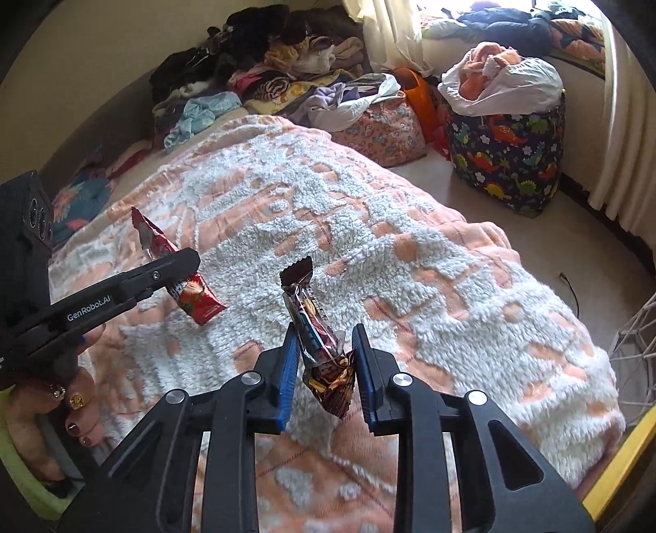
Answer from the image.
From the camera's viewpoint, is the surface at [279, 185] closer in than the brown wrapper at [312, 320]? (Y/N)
N.
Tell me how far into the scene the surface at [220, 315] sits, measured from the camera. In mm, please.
Roughly 171 millimeters.
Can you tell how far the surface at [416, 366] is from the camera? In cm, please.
Roughly 12.0 centimeters from the viewpoint.
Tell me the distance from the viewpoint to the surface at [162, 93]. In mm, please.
I'd say 1019 millimeters.
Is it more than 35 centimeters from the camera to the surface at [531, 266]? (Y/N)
Y.
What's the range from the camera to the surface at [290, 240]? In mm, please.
192 millimeters.
